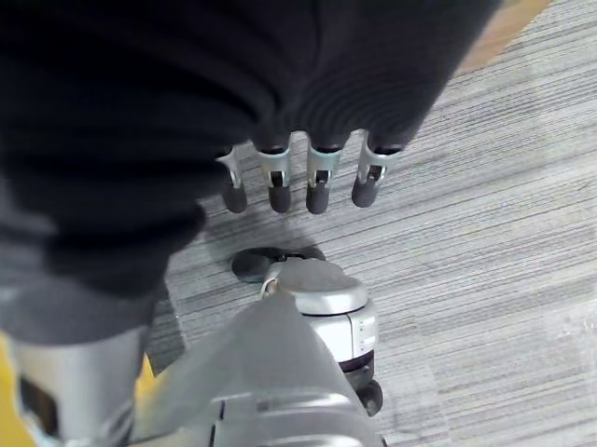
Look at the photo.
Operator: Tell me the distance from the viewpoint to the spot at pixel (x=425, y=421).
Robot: About 56.0 cm
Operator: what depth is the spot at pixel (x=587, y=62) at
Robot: About 48.9 cm
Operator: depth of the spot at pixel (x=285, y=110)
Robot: About 7.7 cm
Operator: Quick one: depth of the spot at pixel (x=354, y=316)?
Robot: About 26.5 cm
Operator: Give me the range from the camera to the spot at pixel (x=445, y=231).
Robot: About 53.1 cm
